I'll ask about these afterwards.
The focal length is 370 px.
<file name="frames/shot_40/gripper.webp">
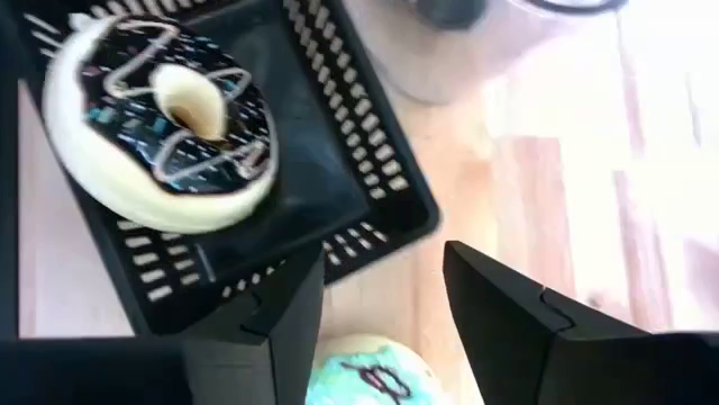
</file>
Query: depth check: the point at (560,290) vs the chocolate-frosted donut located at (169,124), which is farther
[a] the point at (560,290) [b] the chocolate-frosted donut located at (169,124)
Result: a
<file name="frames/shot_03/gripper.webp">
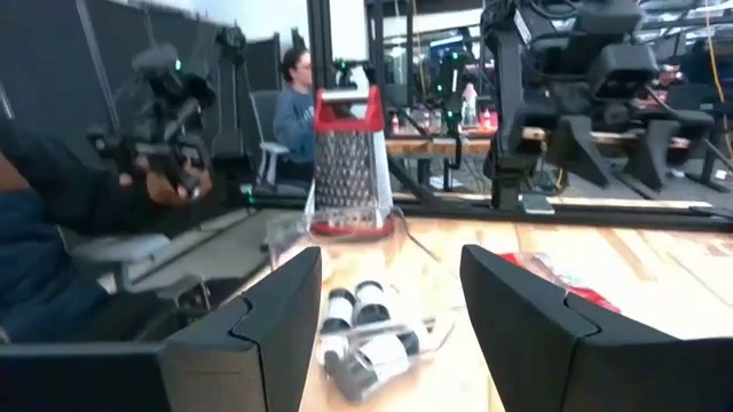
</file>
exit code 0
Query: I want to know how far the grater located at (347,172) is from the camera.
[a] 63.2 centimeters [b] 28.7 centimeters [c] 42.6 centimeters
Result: a
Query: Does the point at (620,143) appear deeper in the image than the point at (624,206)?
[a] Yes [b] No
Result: b
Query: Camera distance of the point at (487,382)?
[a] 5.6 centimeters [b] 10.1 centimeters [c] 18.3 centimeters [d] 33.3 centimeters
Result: d
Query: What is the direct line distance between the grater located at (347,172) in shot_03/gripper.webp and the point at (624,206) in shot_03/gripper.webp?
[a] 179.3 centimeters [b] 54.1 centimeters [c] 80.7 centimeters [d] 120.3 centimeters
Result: b
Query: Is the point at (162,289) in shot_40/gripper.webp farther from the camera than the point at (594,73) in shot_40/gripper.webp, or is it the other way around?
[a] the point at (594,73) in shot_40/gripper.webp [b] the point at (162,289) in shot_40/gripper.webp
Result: a
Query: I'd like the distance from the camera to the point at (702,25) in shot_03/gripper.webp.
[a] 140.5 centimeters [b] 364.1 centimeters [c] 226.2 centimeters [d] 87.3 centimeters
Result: b
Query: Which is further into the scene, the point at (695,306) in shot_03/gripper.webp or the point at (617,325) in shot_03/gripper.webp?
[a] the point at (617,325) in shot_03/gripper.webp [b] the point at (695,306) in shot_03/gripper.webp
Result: b
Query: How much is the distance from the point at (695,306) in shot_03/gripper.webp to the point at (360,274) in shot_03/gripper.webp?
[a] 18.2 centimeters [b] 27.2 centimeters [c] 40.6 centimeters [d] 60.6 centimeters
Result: c
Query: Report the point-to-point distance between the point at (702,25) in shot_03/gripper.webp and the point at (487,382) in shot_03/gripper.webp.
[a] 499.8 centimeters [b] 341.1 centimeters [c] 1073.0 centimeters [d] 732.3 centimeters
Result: a
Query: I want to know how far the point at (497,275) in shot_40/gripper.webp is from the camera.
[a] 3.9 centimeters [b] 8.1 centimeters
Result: b
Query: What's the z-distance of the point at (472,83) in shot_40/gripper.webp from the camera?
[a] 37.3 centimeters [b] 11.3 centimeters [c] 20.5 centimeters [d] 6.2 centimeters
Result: c
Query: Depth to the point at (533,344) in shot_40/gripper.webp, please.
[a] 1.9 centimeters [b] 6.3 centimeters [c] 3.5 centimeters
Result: b
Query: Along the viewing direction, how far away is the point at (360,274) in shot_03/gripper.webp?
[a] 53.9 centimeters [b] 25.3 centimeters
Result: a
